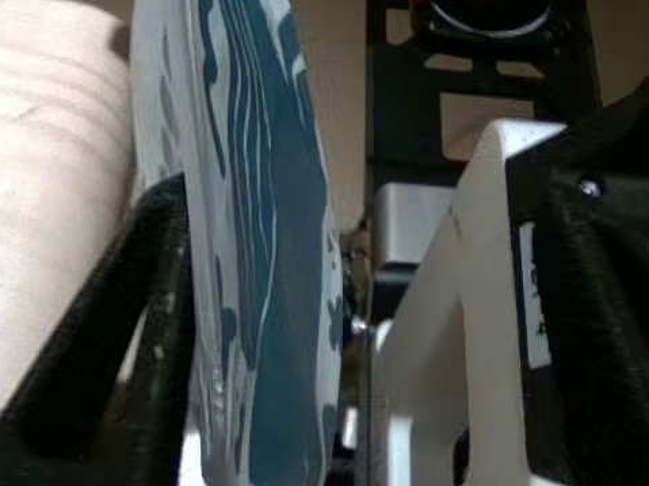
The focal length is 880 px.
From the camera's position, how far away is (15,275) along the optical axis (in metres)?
0.350

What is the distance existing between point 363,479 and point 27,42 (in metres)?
0.264

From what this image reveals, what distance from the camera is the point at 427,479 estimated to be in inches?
15.80

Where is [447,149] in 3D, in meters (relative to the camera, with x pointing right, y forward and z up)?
(0.074, 0.534, 0.056)

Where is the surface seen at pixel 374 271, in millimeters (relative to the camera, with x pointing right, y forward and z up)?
(27, 488, -15)

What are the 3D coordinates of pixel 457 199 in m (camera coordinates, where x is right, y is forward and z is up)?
(0.046, 0.307, 0.015)

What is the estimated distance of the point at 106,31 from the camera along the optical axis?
41.9cm

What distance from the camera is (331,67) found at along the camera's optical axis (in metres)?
1.392

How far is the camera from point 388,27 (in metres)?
0.582

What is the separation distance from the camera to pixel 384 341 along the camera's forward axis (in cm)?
44.0

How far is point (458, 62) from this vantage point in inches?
22.49

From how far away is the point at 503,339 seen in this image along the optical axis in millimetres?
236

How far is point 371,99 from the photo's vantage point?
1.796 feet

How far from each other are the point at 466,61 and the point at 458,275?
30.6 cm
